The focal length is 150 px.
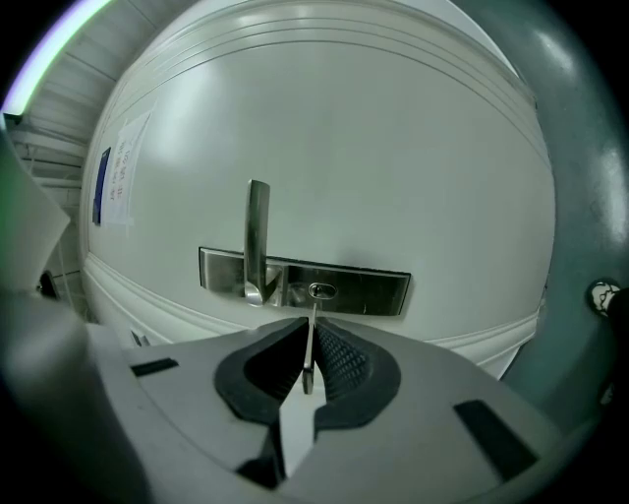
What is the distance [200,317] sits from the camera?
22.6 centimetres

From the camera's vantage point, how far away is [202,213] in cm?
20.6

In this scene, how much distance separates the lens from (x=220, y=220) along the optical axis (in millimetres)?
206

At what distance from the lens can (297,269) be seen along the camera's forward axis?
0.649ft

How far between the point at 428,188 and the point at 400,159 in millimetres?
62

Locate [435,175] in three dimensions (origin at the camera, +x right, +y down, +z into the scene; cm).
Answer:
(19.4, -11.1, 18.7)

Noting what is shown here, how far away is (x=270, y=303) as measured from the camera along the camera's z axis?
0.208 meters

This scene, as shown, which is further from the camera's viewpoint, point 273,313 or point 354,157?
point 273,313

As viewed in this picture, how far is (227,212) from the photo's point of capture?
20.4 cm

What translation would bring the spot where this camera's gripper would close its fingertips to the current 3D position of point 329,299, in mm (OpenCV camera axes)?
(29, 24, 98)

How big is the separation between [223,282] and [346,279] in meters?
0.186

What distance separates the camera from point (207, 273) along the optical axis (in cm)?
20.7

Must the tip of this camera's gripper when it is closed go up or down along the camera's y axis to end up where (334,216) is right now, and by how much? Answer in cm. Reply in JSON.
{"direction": "up", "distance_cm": 9.3}

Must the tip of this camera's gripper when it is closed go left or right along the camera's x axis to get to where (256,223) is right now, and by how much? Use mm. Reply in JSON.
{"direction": "left", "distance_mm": 51}

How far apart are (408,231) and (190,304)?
402mm

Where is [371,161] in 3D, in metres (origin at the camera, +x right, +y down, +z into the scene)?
(0.082, -0.119, 0.189)

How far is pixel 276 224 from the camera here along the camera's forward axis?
20.4 centimetres

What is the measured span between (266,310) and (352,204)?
20.6 cm

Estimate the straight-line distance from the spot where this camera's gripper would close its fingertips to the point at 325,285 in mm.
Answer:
97

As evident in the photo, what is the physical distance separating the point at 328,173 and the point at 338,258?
0.388ft

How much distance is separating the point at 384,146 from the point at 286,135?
146 millimetres

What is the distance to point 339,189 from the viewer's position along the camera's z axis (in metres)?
0.196

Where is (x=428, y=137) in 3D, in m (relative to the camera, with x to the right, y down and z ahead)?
(0.191, -0.180, 0.178)
